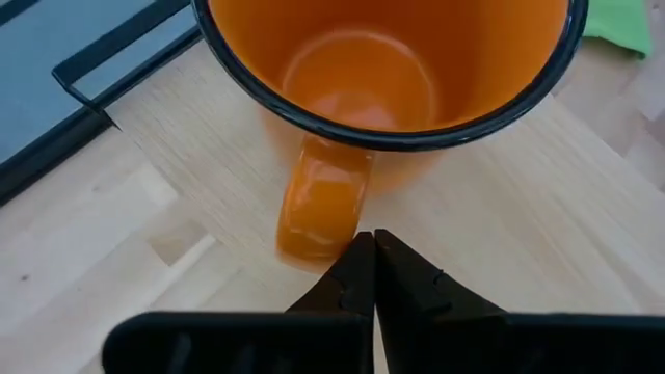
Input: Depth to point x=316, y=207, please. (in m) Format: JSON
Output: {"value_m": 0.095}
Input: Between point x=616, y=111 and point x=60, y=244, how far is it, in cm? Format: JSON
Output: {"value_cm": 56.6}
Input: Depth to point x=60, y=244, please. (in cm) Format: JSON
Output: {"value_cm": 28.4}
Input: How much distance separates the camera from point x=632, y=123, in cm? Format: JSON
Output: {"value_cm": 36.4}
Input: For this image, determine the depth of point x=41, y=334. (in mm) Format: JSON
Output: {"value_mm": 264}
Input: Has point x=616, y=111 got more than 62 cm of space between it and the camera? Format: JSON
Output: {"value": false}
